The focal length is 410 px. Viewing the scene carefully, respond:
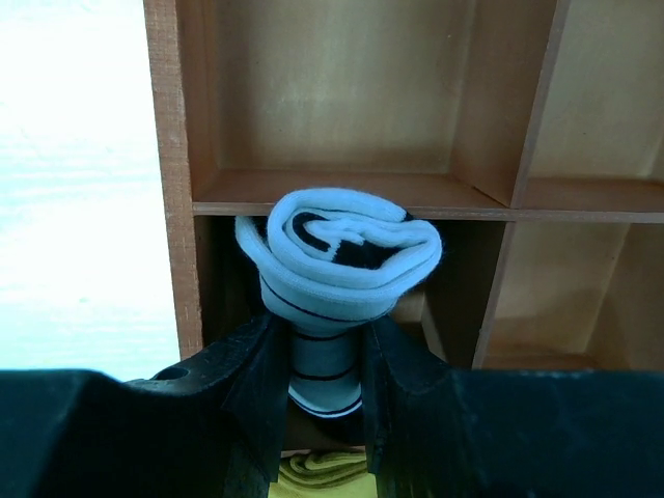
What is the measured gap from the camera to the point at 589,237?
0.168 m

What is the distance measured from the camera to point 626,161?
0.510ft

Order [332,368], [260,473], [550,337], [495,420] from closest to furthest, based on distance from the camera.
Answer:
[495,420] → [260,473] → [332,368] → [550,337]

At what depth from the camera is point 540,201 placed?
118 millimetres

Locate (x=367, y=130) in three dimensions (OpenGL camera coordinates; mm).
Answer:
(9, 40, -140)

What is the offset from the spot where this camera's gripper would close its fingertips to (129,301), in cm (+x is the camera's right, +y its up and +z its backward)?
(-7.6, -0.3, -0.8)

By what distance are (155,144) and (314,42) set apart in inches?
2.45

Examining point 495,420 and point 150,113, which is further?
point 150,113

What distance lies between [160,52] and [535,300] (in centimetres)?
16.7

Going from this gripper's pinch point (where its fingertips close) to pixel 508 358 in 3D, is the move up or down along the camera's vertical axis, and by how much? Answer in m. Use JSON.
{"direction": "down", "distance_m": 0.033}

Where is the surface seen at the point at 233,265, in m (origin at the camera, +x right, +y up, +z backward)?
(-0.037, -0.006, -0.140)

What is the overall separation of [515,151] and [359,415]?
0.096 m

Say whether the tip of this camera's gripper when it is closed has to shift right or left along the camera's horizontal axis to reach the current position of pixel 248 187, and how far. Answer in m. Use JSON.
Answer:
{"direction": "left", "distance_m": 0.021}

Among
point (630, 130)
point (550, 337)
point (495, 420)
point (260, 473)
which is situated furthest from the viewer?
point (550, 337)

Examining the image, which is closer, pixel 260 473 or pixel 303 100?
pixel 260 473

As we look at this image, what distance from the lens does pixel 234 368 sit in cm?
7.6

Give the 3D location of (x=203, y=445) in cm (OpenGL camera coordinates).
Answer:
(-1.9, -2.8, -5.7)

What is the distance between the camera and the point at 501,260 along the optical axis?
4.52 inches

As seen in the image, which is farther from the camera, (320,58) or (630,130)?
(630,130)

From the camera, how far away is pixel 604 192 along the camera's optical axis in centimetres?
13.6

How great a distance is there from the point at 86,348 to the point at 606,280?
0.726 ft

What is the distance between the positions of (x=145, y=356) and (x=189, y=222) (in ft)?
0.312

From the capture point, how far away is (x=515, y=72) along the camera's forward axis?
0.351 ft

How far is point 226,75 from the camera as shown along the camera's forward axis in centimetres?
12.8

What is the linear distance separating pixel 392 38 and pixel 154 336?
142 millimetres

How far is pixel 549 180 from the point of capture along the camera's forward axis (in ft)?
0.492

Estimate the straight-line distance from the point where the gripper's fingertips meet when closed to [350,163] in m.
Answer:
0.049
